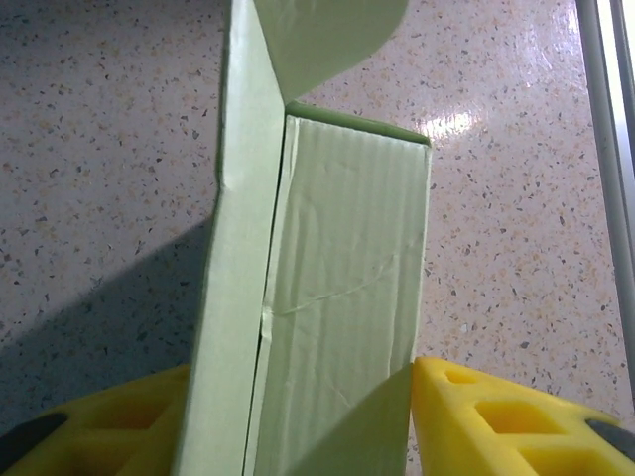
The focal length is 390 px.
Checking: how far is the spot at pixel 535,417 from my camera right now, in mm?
roughly 66 mm
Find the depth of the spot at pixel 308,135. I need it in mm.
roughly 90 mm
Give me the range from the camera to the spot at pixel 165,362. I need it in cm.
roughly 17.3 cm
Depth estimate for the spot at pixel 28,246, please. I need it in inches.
roughly 6.6 in
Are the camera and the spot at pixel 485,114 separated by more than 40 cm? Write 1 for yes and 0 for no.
0
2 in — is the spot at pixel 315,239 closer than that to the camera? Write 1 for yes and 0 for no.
0
